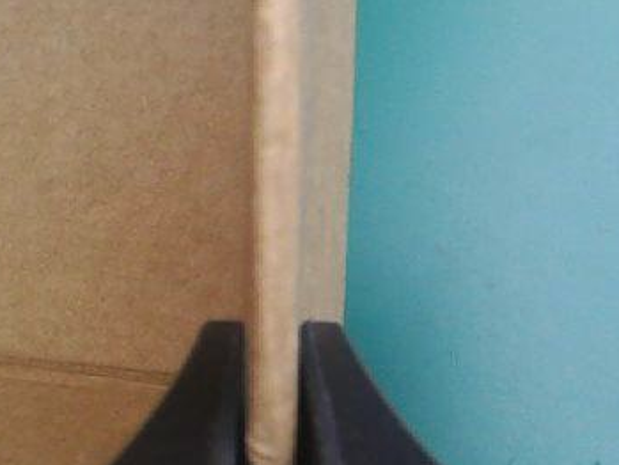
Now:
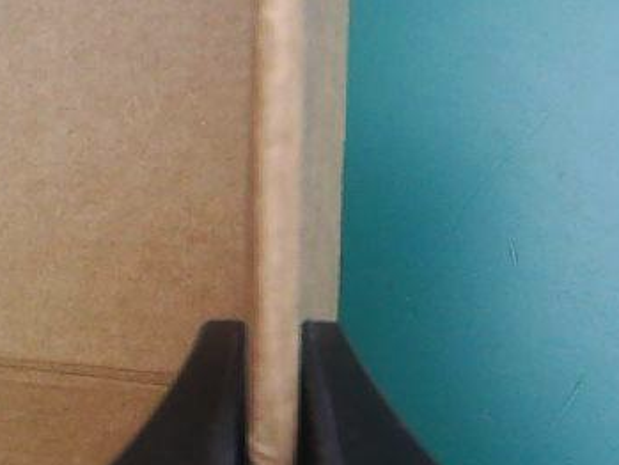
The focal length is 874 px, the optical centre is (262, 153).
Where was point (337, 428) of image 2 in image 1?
on the gripper
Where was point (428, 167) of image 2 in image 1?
[384, 278]
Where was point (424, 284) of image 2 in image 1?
[381, 379]
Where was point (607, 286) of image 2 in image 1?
[532, 383]
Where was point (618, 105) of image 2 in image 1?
[539, 232]
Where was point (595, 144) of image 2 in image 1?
[521, 263]
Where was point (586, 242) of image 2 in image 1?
[515, 345]
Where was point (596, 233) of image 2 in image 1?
[523, 337]
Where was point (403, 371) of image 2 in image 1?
hidden
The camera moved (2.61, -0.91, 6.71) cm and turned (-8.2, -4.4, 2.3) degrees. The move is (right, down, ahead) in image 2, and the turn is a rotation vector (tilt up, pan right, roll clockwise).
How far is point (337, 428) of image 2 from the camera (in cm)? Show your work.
In image 1: it moves with the camera, so can't triangulate
Depth by eye ≈ 9.0 cm
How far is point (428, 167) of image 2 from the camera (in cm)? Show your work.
In image 1: (384, 278)
Lens distortion: small
Without the rotation = (384, 278) rotated by (8.2, 4.4, -2.3) degrees = (454, 147)
Disparity in x = 454 - 428 = 26 px
Pixels from centre = 454 - 262 = 192 px
Depth = (focal length * move right - pixels from centre * move ahead) / disparity = (874 * 2.61 - 192 * 6.71) / 26 = (2281.14 - 1288.32) / 26 = 992.82 / 26 = 38.2 cm
